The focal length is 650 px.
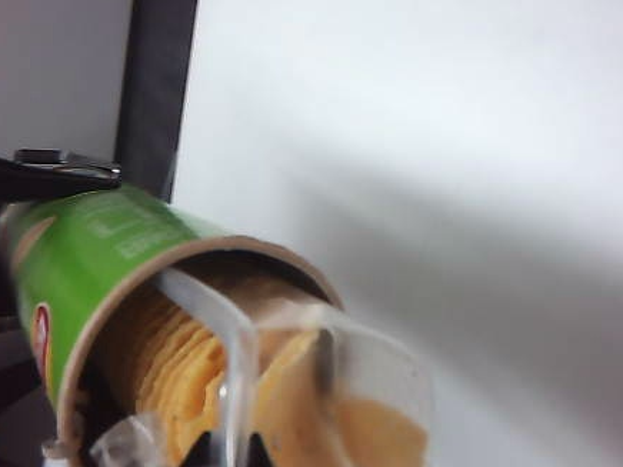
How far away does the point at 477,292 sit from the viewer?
24.6 centimetres

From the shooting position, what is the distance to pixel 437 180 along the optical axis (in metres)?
0.266

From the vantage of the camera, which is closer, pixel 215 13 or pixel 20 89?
pixel 215 13

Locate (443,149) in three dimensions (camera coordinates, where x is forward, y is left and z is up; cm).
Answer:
(26.3, -5.3, 3.4)

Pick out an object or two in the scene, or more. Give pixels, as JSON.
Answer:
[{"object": "clear container", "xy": [369, 402]}]

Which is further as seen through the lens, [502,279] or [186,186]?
[186,186]

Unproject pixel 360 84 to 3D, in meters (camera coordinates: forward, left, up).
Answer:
(0.319, -0.025, 0.074)

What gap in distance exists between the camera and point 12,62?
2.393 meters

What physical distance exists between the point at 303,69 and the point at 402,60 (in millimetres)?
96

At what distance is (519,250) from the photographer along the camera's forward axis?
0.228 meters

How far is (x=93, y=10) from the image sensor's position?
251.7 centimetres

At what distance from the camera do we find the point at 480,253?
24.4cm

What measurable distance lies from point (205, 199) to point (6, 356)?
28.4 centimetres

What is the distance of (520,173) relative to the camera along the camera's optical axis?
0.228 meters

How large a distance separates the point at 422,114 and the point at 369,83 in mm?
46

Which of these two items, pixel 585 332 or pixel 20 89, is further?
pixel 20 89

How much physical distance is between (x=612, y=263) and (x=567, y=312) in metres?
0.022

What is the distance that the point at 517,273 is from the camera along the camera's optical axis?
0.751 ft
